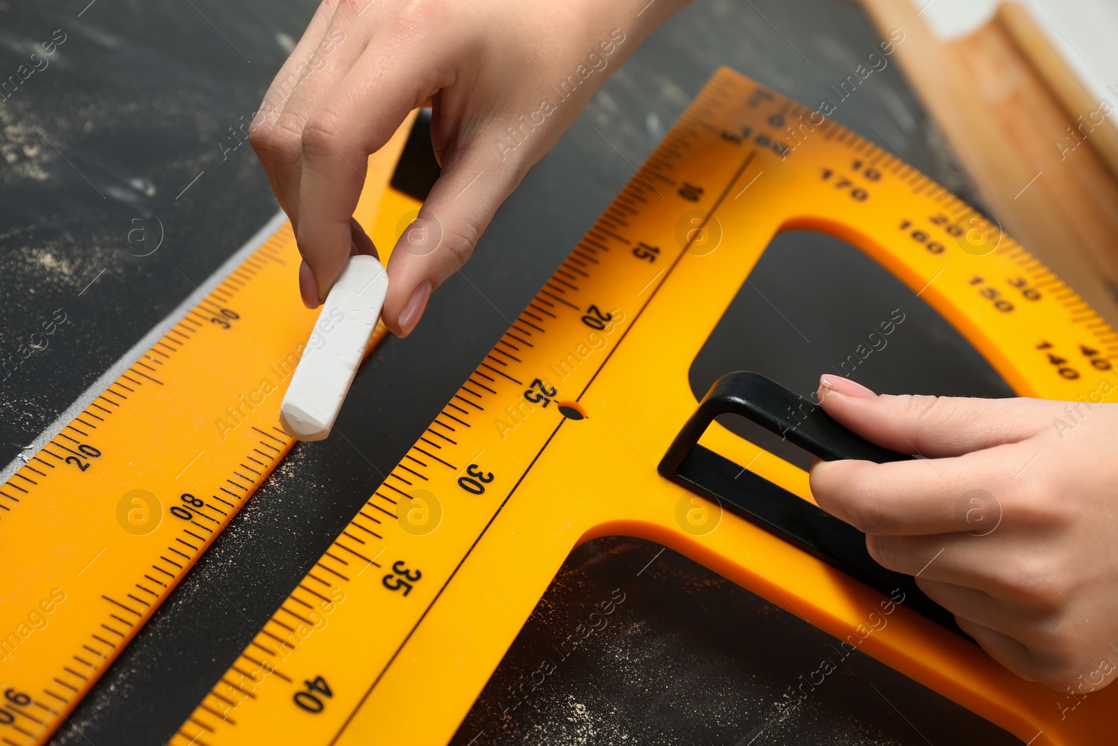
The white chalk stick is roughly 19 mm across.
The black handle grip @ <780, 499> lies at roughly 358 mm from the camera.
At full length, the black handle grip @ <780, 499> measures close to 123 mm.
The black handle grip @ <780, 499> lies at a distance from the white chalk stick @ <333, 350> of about 166 mm.
